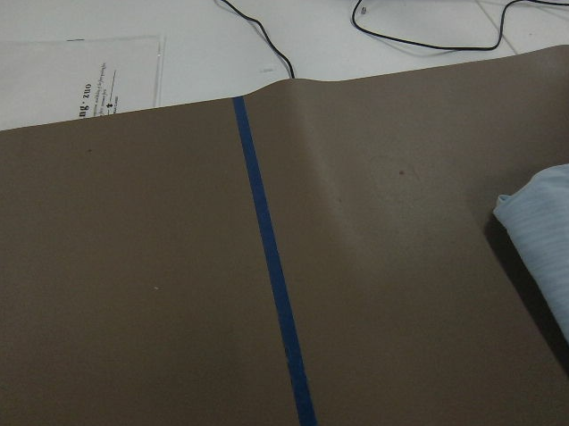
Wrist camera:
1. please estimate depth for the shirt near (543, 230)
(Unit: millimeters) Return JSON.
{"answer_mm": 314}
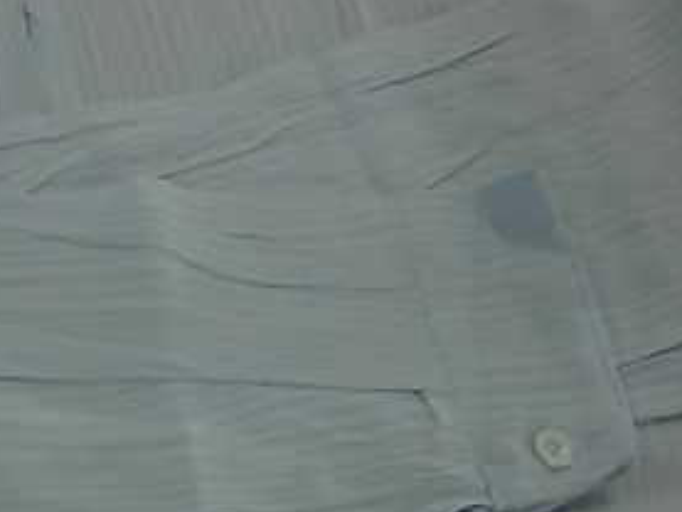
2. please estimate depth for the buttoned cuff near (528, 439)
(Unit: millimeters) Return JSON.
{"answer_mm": 347}
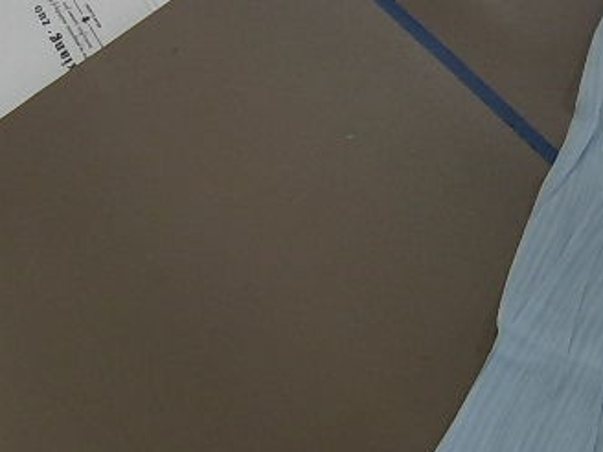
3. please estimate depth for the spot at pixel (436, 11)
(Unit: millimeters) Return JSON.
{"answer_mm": 608}
